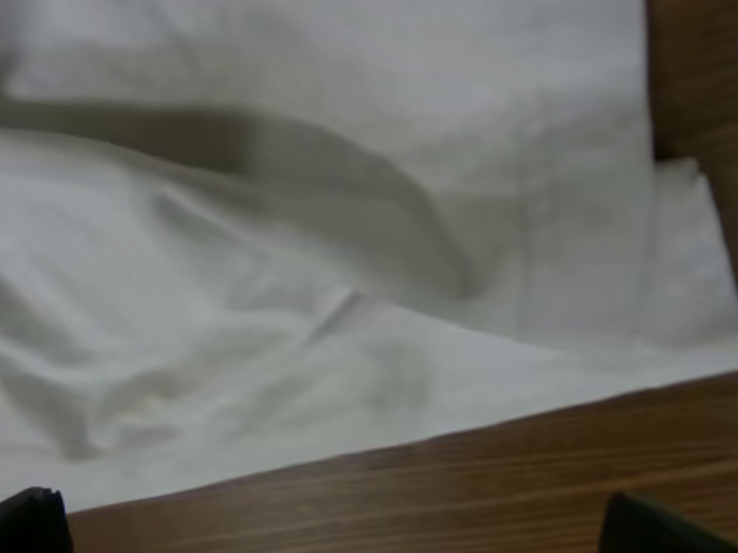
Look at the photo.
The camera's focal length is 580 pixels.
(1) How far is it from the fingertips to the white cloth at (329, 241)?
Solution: 8.4 cm
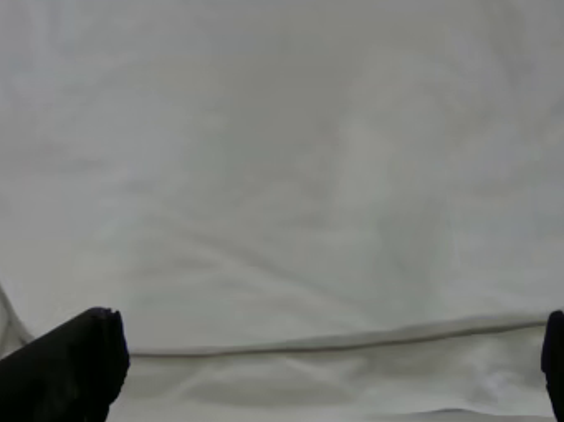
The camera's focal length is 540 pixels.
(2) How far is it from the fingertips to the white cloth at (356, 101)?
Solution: 14.8 cm
